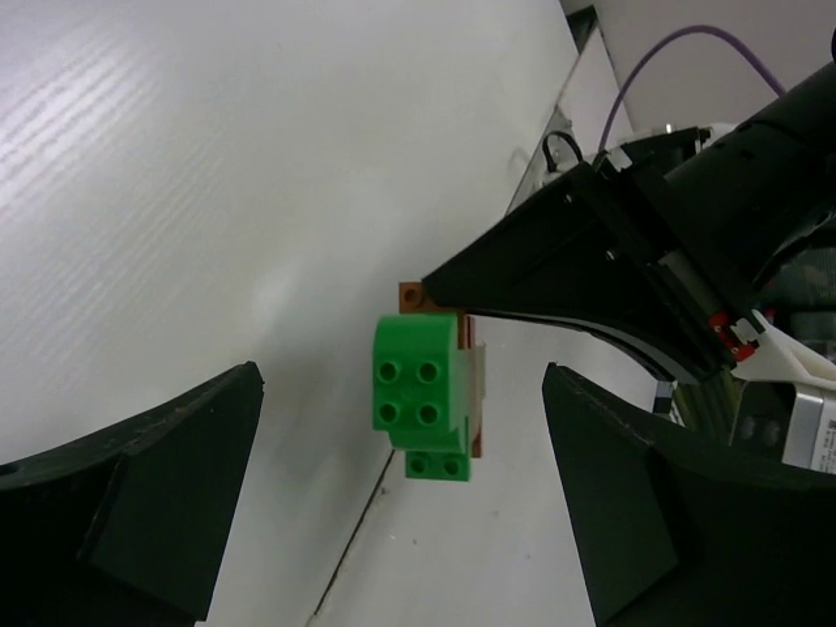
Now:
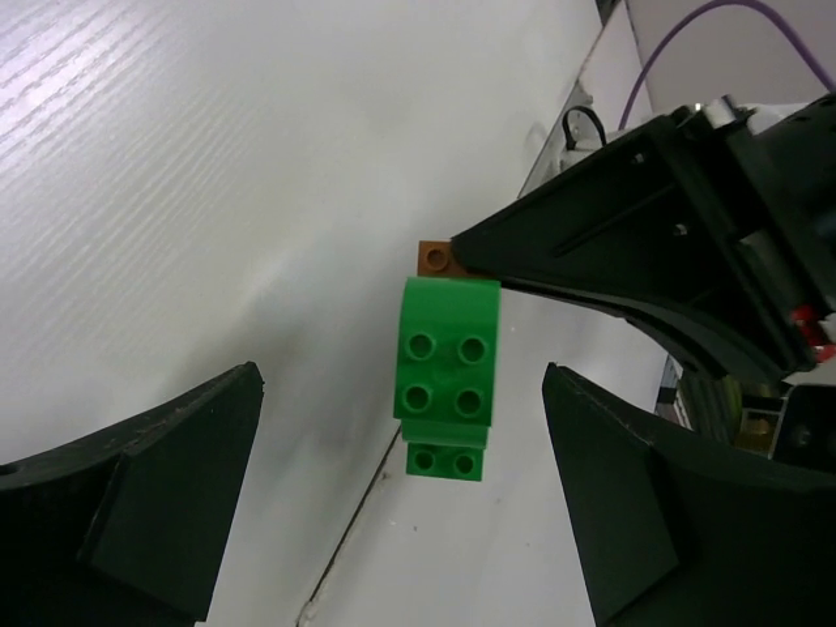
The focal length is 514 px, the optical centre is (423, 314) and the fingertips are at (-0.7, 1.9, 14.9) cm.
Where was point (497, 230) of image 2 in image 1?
[458, 269]
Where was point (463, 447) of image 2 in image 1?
[447, 452]
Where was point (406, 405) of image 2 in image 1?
[381, 419]
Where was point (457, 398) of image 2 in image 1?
[419, 412]
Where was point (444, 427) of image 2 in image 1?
[414, 435]
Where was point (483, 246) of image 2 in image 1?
[449, 283]
